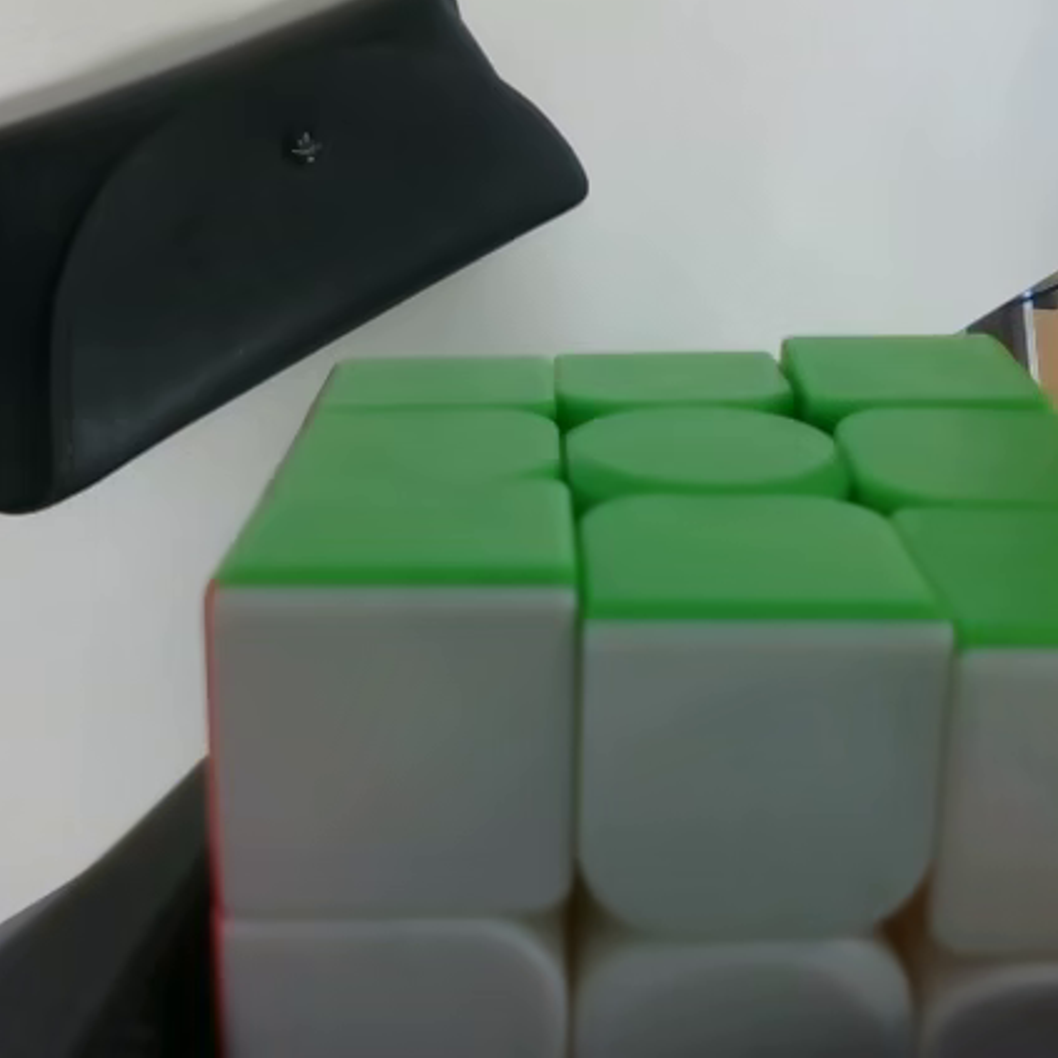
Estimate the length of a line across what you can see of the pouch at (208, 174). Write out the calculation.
Actual size ≈ 7.6 cm
Edge pixels: (162, 42), (277, 372)
Apparent size = √((277 - 162)² + (372 - 42)²) = 349 px
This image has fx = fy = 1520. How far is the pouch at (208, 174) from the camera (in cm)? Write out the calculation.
Distance from the camera = focal length · actual size / apparent size = 1520 · 7.6 / 349 = 33.1 cm
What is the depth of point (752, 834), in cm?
7.4
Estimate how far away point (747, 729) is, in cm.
7.2
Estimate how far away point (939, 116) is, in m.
0.626
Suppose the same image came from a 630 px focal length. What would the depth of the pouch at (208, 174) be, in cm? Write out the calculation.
Distance from the camera = focal length · actual size / apparent size = 630 · 7.6 / 349 = 13.7 cm
